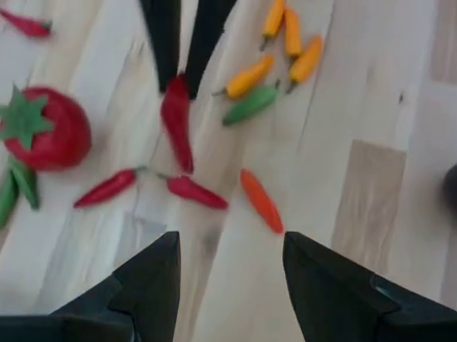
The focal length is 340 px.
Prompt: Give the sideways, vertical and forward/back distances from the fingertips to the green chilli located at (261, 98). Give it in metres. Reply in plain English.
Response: In the end effector's own frame, reaching the green chilli located at (261, 98) takes a move of 0.041 m to the right, 0.031 m up and 0.204 m forward.

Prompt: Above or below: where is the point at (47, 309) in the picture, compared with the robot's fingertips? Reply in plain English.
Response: In the picture, the point at (47, 309) is below the robot's fingertips.

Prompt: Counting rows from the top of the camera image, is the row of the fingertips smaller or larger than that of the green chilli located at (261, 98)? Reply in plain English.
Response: The row number is larger for the fingertips.

